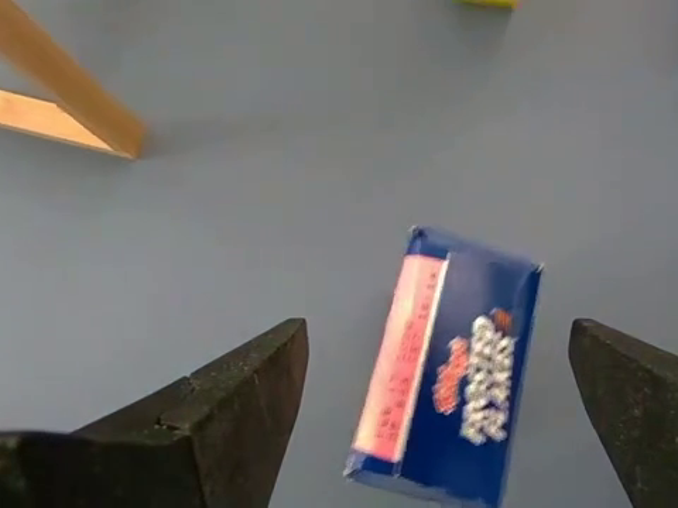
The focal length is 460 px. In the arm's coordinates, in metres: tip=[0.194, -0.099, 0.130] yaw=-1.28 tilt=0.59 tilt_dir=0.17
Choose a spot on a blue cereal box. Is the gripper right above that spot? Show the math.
Blue cereal box: pixel (448, 359)
Going straight down, the gripper lands at: (431, 342)
Offset right in the picture ≈ 0.005 m
Offset up in the picture ≈ -0.005 m
Picture right, in the arm's axes = (cos(yaw), sin(yaw)) = (cos(-1.28), sin(-1.28)) = (0.287, -0.958)
Picture up, in the arm's axes = (-sin(yaw), cos(yaw)) = (0.958, 0.287)
Move = offset right × picture right + offset up × picture up = 0.005 × (0.287, -0.958) + (-0.005) × (0.958, 0.287) = (-0.003, -0.006) m
Target = tip + move = (0.194, -0.099) + (-0.003, -0.006) = (0.191, -0.105) m
Distance to move = √((-0.003)² + (-0.006)²) = 0.007 m
Lined up (within 0.02 m)? 0.007 < 0.02, so yes
